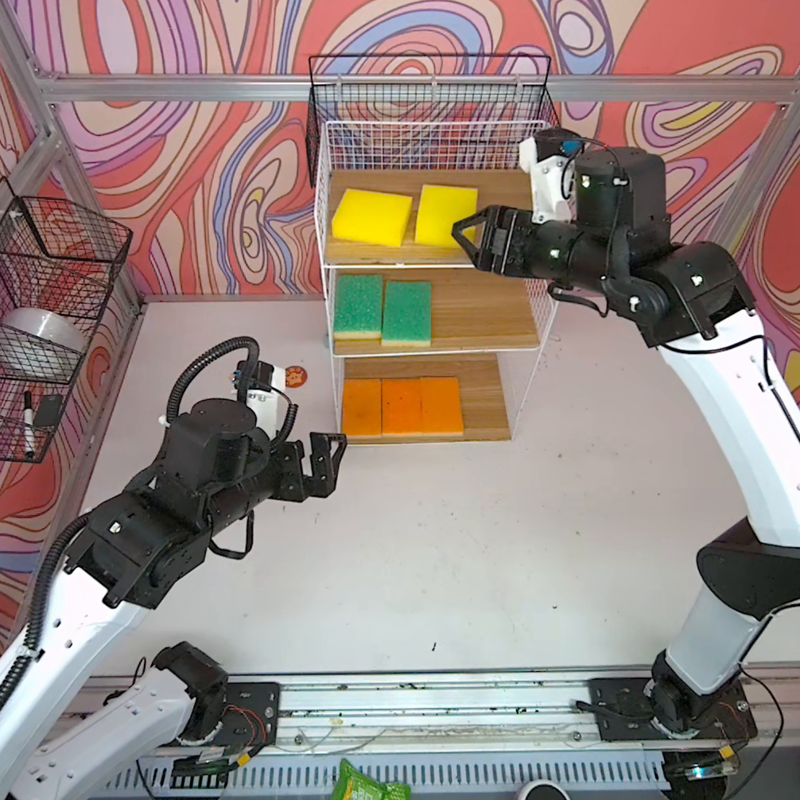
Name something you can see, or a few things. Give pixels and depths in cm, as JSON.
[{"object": "yellow sponge near shelf", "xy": [361, 215], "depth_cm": 71.8}, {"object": "green sponge", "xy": [359, 305], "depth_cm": 85.2}, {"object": "green snack bag", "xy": [353, 786], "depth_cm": 68.3}, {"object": "silver tape roll", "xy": [45, 334], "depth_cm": 73.4}]
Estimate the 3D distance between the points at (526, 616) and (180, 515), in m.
0.559
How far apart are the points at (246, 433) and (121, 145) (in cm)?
74.3
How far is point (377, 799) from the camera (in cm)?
67.6
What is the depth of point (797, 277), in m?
0.936
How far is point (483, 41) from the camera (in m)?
0.912
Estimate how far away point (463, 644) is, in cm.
80.7
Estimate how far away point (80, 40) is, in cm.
87.6
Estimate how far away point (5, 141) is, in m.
0.865
